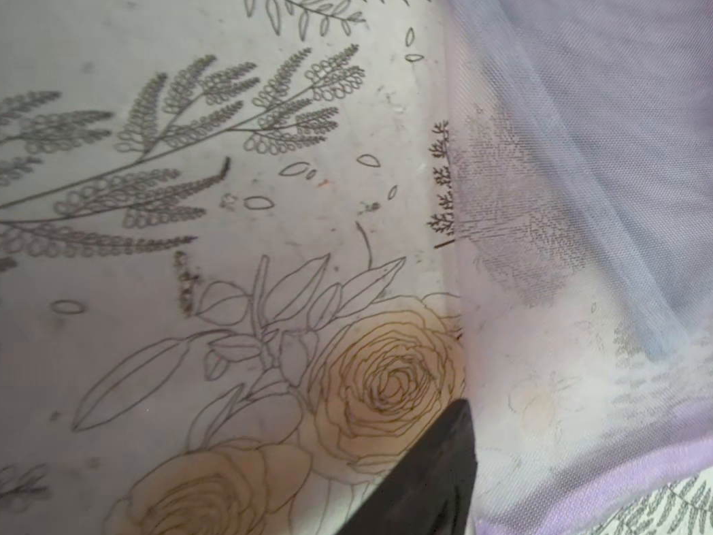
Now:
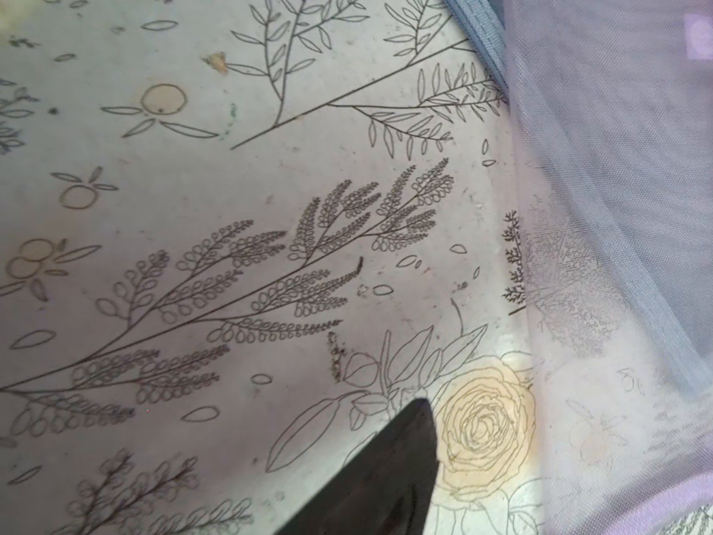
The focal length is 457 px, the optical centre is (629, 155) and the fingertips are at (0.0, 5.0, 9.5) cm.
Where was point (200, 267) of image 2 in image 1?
out of view
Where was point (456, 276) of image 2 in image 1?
[364, 194]
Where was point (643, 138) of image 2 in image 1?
[615, 52]
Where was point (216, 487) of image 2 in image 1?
out of view
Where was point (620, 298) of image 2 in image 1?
[578, 239]
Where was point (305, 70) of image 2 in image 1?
out of view
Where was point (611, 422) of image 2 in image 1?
[561, 383]
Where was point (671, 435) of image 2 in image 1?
[635, 402]
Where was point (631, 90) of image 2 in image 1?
out of view
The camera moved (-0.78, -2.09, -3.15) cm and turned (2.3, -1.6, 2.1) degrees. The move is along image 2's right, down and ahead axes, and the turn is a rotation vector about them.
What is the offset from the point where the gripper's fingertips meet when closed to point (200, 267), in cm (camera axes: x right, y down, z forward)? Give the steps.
Same point in image 1: out of view, so can't triangulate
Depth ≈ 11.9 cm
Right of the camera ≈ -11.2 cm
Down from the camera ≈ 2.7 cm
From the fingertips = (right, down, depth) - fingertips = (-11.2, 2.7, 11.9) - (0.0, 5.0, 9.5) = (-11.2, -2.3, 2.4) cm
If I closed now, would that point be between the fingertips? no
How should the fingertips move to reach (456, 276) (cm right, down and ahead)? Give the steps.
Same point in image 1: (364, 194)
Lens distortion: small
Without the rotation = (364, 194) rotated by (-2.3, 1.6, -2.1) degrees = (382, 221)
Disparity in x = 382 - 456 = -74 px
Pixels from centre = 382 - 629 = -247 px
Depth = (focal length × move right - pixels from centre × move ahead) / disparity = (457 × (-0.78) - (-247) × (-3.15)) / (-74) = (-356.46 - 778.05) / (-74) = -1134.51 / (-74) = 15.3 cm
Right of the camera ≈ -5.8 cm
Down from the camera ≈ 3.8 cm
From the fingertips = (right, down, depth) - fingertips = (-5.8, 3.8, 15.3) - (0.0, 5.0, 9.5) = (-5.8, -1.2, 5.8) cm
If I closed now, would that point be between the fingertips? no
